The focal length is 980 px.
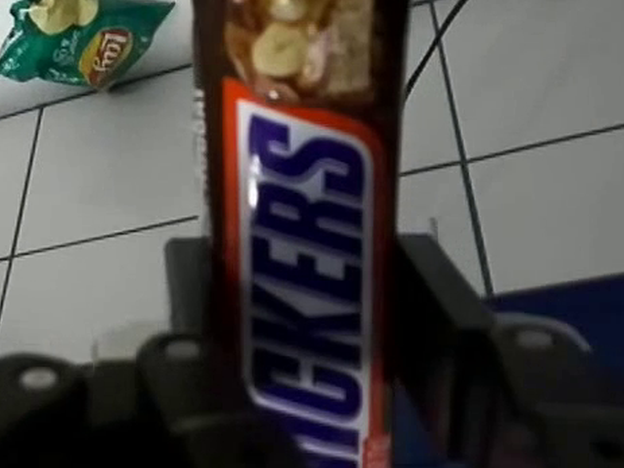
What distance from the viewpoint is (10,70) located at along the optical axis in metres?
0.892

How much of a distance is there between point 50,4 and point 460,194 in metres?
0.390

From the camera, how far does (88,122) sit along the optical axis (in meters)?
0.972

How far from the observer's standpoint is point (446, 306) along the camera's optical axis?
0.144 metres

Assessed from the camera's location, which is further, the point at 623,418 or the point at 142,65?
the point at 142,65

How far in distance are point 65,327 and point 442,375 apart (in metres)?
0.709

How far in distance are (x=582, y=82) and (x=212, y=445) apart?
2.535ft

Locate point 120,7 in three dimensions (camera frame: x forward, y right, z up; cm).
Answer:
(89.3, -17.6, 21.1)

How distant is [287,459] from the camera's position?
0.098 metres

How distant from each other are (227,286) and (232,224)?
0.034ft

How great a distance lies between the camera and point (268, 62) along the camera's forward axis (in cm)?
14.2

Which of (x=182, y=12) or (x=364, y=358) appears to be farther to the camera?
(x=182, y=12)

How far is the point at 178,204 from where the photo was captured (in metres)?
0.873

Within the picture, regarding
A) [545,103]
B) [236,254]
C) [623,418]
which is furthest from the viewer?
[545,103]

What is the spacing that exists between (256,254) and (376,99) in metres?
0.029

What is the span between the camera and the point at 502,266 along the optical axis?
736mm

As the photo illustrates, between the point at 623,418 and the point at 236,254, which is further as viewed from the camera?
the point at 236,254

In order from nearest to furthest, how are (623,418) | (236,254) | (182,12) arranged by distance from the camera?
(623,418) < (236,254) < (182,12)

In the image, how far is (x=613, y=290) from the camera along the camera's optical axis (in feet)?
0.982

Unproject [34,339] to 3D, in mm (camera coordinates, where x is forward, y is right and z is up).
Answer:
(815, -235, -90)

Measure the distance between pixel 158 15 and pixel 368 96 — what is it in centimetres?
80.8

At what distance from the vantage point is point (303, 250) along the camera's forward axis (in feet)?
0.498

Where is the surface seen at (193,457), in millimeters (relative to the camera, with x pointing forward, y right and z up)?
(98, -12, -22)
